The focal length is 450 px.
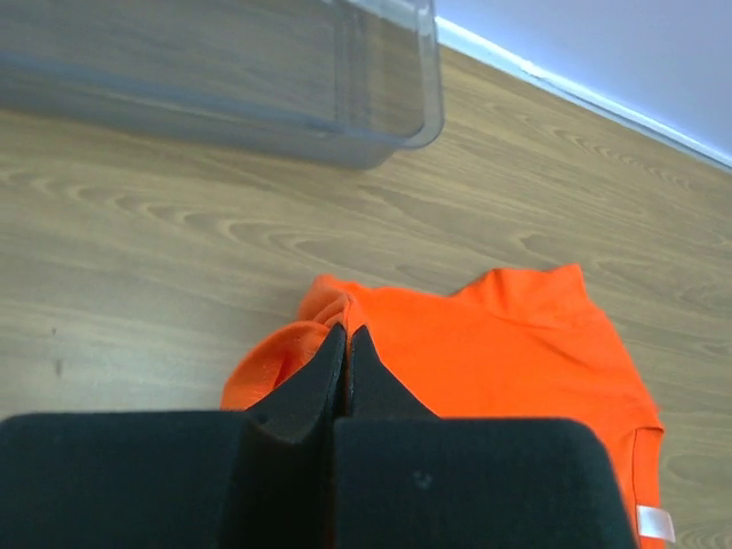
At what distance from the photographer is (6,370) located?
0.939ft

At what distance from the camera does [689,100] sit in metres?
0.627

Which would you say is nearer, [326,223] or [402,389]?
[402,389]

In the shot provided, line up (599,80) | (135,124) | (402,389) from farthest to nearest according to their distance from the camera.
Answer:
(599,80), (135,124), (402,389)

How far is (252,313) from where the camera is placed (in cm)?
35.4

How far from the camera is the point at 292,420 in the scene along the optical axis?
7.4 cm

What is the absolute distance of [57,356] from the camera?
0.298 metres

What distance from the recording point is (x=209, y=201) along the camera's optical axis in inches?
14.58

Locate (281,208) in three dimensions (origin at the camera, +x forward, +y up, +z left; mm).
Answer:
(393, 63, 77)

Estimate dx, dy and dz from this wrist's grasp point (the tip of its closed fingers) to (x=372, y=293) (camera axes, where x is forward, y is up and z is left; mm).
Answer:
(239, 5, -8)

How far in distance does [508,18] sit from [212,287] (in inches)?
19.17

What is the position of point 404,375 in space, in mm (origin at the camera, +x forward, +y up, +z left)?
(380, -80, -30)

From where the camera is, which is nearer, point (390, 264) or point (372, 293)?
point (372, 293)

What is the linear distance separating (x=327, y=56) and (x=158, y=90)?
0.578ft

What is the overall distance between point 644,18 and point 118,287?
0.638 metres

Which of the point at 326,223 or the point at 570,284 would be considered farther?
the point at 570,284

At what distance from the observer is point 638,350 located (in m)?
0.497

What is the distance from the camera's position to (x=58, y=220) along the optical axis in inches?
12.79

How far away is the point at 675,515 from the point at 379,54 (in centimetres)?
57.1

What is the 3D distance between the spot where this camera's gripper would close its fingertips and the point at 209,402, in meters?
0.218

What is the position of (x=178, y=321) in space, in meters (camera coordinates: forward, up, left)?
(0.333, -0.031, 0.142)

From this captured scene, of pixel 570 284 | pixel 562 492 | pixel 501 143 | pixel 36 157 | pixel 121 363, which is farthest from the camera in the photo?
pixel 501 143

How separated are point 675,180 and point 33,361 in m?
0.764

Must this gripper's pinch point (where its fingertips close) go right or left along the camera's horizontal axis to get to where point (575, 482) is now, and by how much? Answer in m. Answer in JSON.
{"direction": "right", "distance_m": 0.020}

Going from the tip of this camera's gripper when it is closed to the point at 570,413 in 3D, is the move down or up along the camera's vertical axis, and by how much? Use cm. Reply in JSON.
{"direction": "down", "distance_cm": 11.1}

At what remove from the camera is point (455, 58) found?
0.538 meters

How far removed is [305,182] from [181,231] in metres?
0.118
